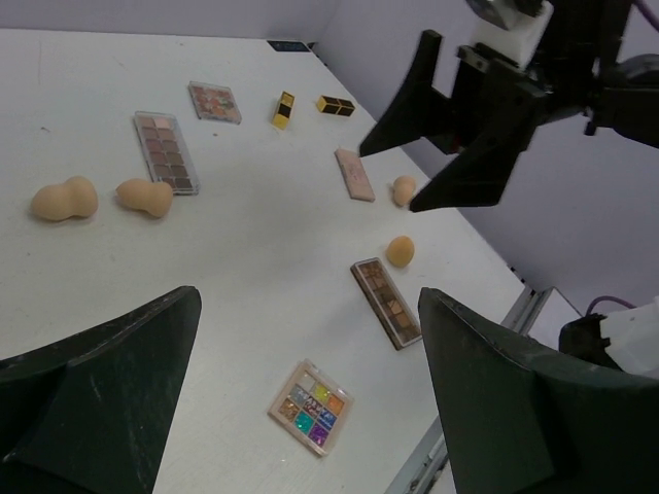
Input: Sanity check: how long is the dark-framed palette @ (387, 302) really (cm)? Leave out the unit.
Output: 13.1
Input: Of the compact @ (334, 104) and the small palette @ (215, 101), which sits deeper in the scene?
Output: compact
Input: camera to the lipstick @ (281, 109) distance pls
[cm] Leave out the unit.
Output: 65.6
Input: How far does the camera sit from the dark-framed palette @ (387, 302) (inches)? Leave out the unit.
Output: 21.8
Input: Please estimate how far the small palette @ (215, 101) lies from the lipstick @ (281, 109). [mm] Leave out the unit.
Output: 106
